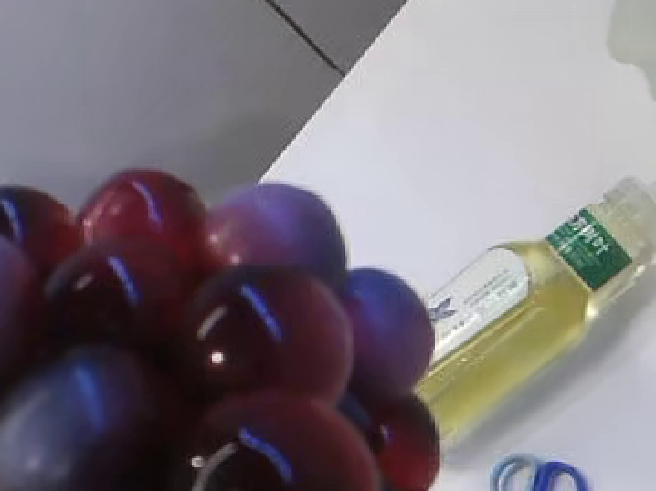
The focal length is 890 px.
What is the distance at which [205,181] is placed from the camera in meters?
1.20

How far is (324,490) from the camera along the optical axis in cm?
8.2

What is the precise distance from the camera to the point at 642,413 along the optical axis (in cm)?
50.3

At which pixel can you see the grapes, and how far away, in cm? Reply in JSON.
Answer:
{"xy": [126, 367], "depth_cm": 9.2}

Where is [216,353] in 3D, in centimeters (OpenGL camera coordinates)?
(-1.2, -1.1, -9.2)

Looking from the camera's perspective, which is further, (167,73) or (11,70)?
(167,73)

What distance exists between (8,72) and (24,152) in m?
0.10

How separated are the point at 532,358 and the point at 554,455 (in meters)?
0.06

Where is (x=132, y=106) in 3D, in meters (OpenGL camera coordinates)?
(-0.239, 0.170, -1.082)

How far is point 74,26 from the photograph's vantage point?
98.9 cm

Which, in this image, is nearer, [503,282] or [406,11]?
[503,282]

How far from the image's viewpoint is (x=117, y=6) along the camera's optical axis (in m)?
1.00

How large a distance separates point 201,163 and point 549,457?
2.481 ft

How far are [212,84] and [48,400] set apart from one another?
1066 mm

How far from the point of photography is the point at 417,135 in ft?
2.37

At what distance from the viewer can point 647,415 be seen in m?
0.50

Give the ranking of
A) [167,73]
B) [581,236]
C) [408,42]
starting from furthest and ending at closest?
[167,73], [408,42], [581,236]

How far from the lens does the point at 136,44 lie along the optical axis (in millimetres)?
1039
